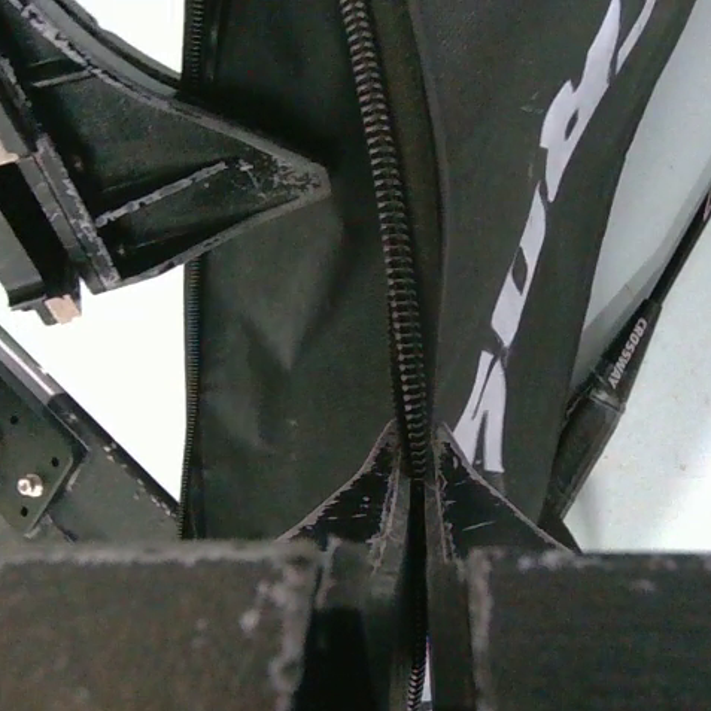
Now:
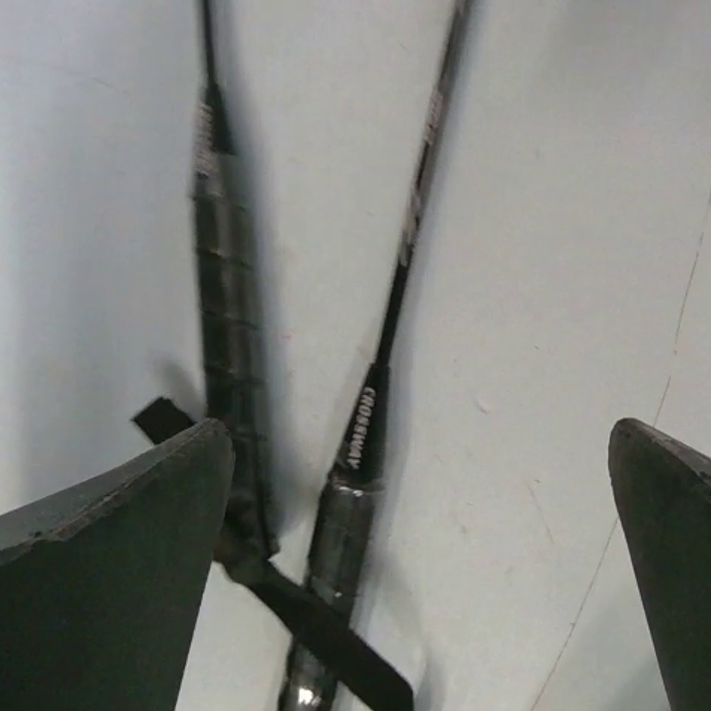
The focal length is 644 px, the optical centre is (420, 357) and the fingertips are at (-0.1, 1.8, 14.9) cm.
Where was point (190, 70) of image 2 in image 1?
out of view
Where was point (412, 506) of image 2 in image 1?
[636, 435]
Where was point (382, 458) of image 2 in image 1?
[631, 386]
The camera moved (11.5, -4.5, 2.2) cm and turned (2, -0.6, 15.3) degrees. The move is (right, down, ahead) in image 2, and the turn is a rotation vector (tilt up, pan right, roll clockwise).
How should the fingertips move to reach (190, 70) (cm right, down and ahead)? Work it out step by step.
Match in image 1: out of view, so can't triangulate
Estimated depth: about 29.3 cm
Right of the camera: about -10.6 cm
Down from the camera: about -13.2 cm
From the fingertips = (right, down, depth) - fingertips = (-10.6, -13.2, 29.3) - (-0.1, 1.8, 14.9) = (-10.5, -15.0, 14.4) cm
Would the fingertips close on that exact spot? no
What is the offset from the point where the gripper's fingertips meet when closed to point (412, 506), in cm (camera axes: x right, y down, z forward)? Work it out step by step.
Match in image 1: (636, 435)
Lens distortion: small
Without the rotation = (636, 435) rotated by (-2, 0.6, -15.3) degrees = (660, 397)
Shift in x = 660 - 412 = 248 px
Pixels from centre = 660 - 420 = 240 px
Depth = (focal length * move right - pixels from centre * move ahead) / shift = (644 * 11.5 - 240 * 2.2) / 248 = (7406 - 528) / 248 = 6878 / 248 = 27.7 cm
Right of the camera = (x - centre x) * depth / focal length = (412 - 420) * 27.7 / 644 = -0.3 cm
Down from the camera = (y - centre y) * depth / focal length = (506 - 357) * 27.7 / 644 = 6.4 cm
From the fingertips = (right, down, depth) - fingertips = (-0.3, 6.4, 27.7) - (-0.1, 1.8, 14.9) = (-0.2, 4.6, 12.8) cm
Would the fingertips close on that exact spot? no
